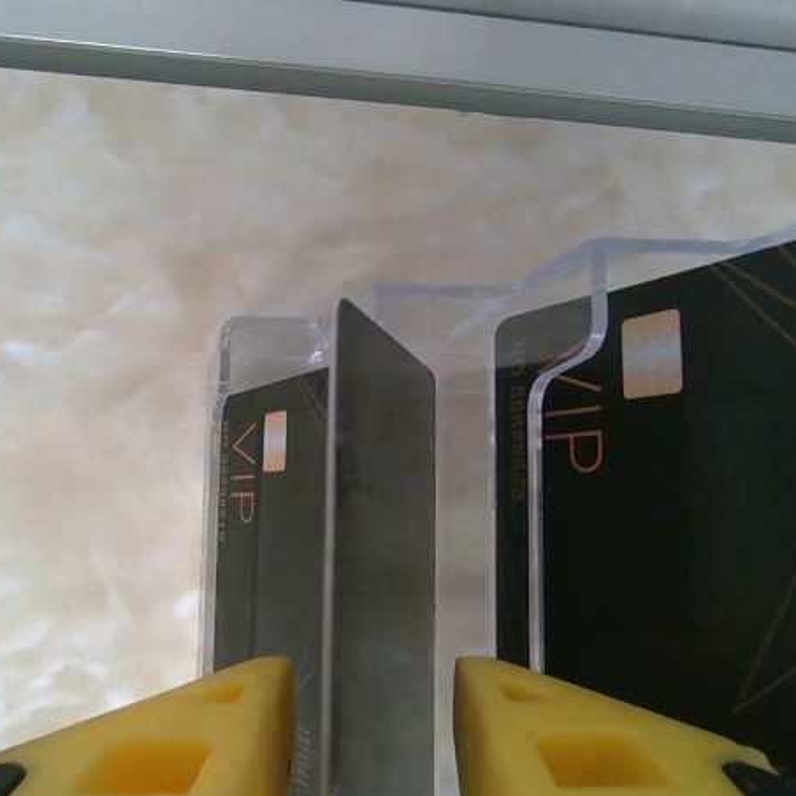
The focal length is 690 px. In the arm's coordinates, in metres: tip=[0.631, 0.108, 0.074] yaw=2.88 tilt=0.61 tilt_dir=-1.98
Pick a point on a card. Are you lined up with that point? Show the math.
Card: pixel (385, 512)
Going straight down, the gripper lands at: (373, 685)
Offset right in the picture ≈ 0.002 m
Offset up in the picture ≈ 0.023 m
Picture right, in the arm's axes = (cos(yaw), sin(yaw)) = (cos(2.88), sin(2.88)) = (-0.966, 0.259)
Picture up, in the arm's axes = (-sin(yaw), cos(yaw)) = (-0.259, -0.966)
Move = offset right × picture right + offset up × picture up = 0.002 × (-0.966, 0.259) + 0.023 × (-0.259, -0.966) = (-0.008, -0.022) m
New position = tip + move = (0.631, 0.108) + (-0.008, -0.022) = (0.623, 0.086) m
Distance to move = √((-0.008)² + (-0.022)²) = 0.023 m
Lined up (within 0.02 m)? 0.023 ≥ 0.02, so no
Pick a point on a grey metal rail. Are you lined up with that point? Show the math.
Grey metal rail: pixel (512, 79)
Going straight down, the gripper lands at: (373, 685)
Offset right in the picture ≈ 0.047 m
Offset up in the picture ≈ 0.143 m
Picture right, in the arm's axes = (cos(yaw), sin(yaw)) = (cos(2.88), sin(2.88)) = (-0.966, 0.259)
Picture up, in the arm's axes = (-sin(yaw), cos(yaw)) = (-0.259, -0.966)
Move = offset right × picture right + offset up × picture up = 0.047 × (-0.966, 0.259) + 0.143 × (-0.259, -0.966) = (-0.082, -0.126) m
New position = tip + move = (0.631, 0.108) + (-0.082, -0.126) = (0.549, -0.018) m
Distance to move = √((-0.082)² + (-0.126)²) = 0.150 m
Lined up (within 0.02 m)? 0.150 ≥ 0.02, so no
